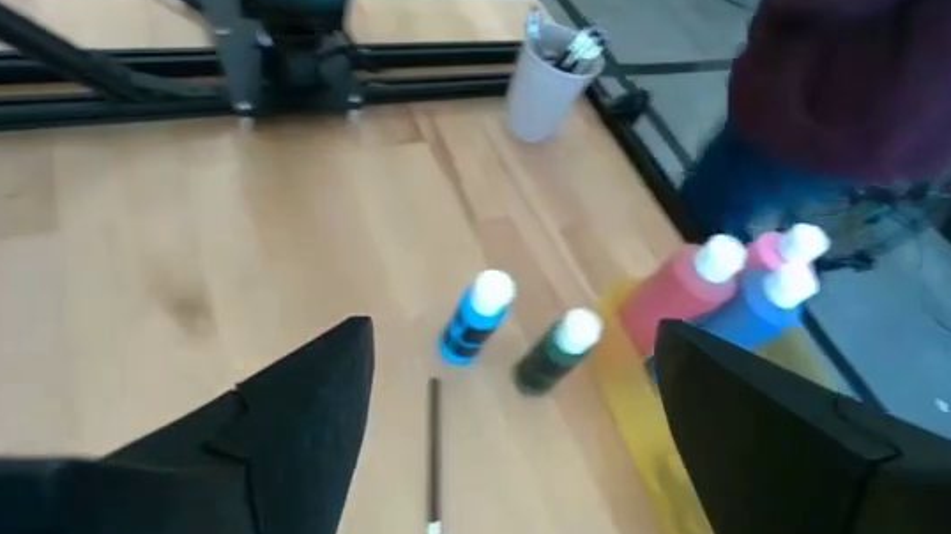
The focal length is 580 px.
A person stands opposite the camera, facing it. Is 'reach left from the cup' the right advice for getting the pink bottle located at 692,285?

Yes.

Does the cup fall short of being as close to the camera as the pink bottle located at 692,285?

Yes.

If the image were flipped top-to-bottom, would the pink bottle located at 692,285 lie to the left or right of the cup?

Right.

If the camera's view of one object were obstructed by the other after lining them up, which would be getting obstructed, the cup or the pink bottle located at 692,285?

The cup.

